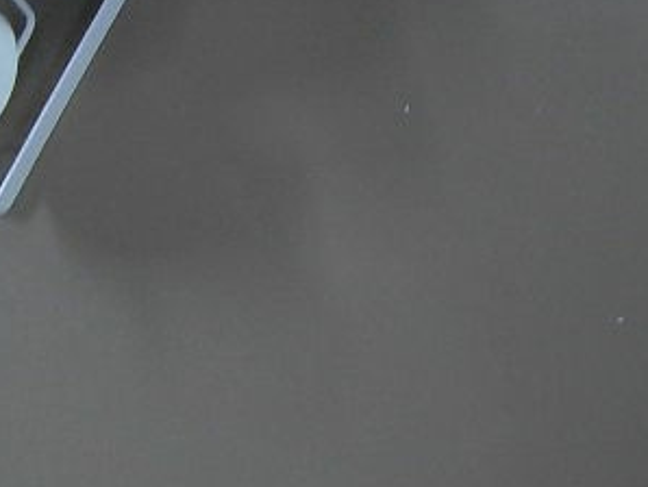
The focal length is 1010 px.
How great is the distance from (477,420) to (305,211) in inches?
4.67

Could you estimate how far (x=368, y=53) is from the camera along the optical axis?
0.462 meters

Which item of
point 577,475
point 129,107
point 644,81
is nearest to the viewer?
point 577,475

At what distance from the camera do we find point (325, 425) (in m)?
0.434

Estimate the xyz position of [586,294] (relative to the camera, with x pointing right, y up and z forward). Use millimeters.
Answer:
(113, -22, 430)

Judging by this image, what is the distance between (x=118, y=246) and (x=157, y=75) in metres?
0.081

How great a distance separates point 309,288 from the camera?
1.464 ft

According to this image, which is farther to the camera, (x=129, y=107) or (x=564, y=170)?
(x=129, y=107)

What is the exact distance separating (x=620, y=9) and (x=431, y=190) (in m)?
0.120

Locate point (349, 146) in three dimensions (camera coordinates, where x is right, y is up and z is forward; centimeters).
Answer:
(1.1, 4.3, 45.6)

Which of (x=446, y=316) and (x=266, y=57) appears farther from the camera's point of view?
(x=266, y=57)

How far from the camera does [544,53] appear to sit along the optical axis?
452 mm

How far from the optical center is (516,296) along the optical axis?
1.422 ft

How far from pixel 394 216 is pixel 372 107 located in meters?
0.051

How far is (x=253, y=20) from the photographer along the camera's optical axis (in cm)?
47.2

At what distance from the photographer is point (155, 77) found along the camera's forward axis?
0.473 meters

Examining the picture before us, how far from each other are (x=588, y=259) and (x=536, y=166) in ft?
0.156

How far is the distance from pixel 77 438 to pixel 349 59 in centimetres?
20.5

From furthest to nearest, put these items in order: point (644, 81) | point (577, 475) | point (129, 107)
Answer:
point (129, 107), point (644, 81), point (577, 475)

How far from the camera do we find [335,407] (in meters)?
0.435

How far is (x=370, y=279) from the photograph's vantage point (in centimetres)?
44.3

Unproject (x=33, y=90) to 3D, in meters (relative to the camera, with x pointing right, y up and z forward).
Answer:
(-0.131, 0.070, 0.477)

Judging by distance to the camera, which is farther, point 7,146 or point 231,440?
point 7,146
